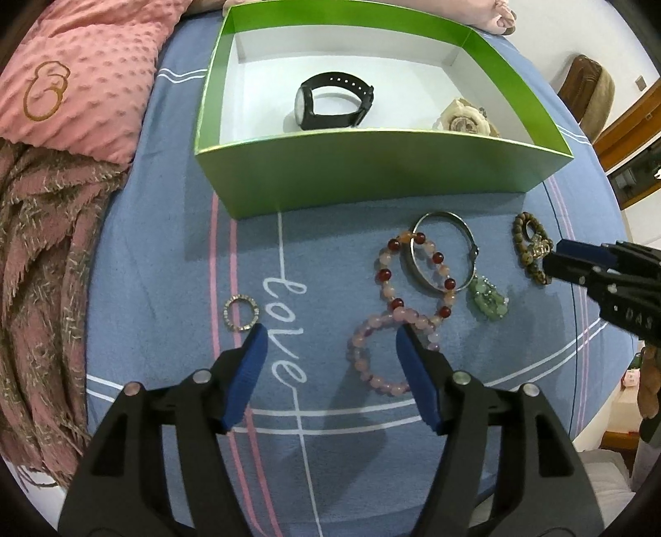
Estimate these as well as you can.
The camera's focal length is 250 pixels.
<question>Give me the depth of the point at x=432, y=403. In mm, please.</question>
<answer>The camera is 67 millimeters from the point at x=432, y=403.</answer>
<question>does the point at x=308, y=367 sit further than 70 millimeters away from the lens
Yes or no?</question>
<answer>yes</answer>
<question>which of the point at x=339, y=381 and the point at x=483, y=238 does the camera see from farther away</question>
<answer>Looks like the point at x=483, y=238.</answer>
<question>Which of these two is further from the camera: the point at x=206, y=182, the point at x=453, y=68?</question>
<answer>The point at x=453, y=68 lies farther out.</answer>
